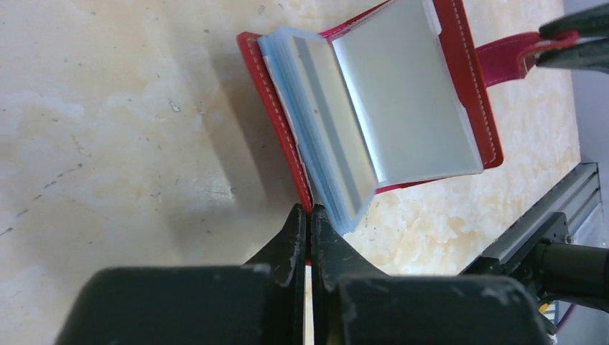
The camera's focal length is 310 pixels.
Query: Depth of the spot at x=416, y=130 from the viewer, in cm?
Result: 15.8 cm or so.
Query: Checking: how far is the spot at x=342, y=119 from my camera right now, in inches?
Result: That's 6.2 in.
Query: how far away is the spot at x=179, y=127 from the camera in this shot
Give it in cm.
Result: Depth: 13.7 cm.
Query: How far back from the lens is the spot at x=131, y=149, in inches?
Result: Roughly 5.0 in.
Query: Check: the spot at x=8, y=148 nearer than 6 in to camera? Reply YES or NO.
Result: YES
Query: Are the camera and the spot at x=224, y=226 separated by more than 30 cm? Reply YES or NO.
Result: NO
